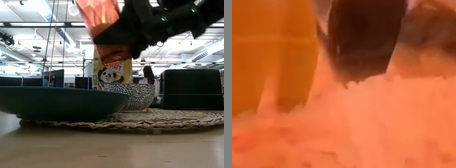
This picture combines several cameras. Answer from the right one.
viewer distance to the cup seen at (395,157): 6.0 centimeters
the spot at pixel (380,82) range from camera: 6.0 centimeters
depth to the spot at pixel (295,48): 6.0 centimeters
